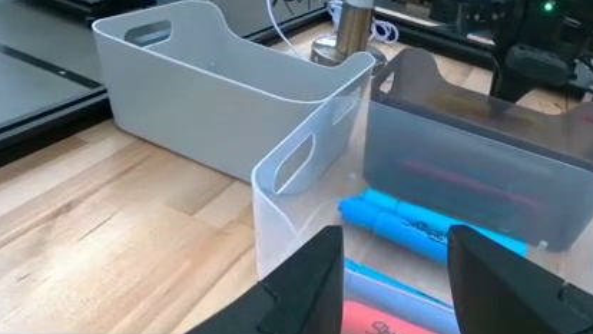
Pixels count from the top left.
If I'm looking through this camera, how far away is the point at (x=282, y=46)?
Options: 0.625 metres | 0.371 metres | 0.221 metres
0.625 metres
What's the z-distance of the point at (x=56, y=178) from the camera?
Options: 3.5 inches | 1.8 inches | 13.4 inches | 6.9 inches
13.4 inches
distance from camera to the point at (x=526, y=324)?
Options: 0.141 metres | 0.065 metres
0.065 metres
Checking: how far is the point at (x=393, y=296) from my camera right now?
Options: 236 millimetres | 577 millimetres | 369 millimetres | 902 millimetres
236 millimetres
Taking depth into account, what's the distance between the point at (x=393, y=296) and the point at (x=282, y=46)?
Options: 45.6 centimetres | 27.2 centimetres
45.6 centimetres
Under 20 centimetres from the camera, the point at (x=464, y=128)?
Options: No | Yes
No
